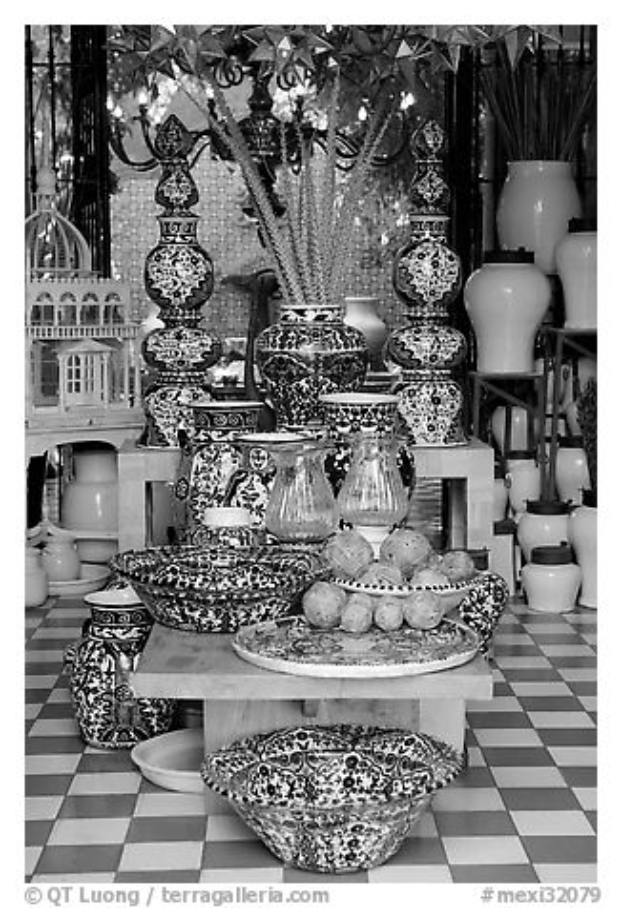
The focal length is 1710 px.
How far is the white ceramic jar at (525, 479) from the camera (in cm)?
703.9
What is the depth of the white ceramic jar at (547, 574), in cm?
644.5
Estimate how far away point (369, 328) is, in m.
8.047
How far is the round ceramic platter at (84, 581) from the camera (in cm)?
685.2
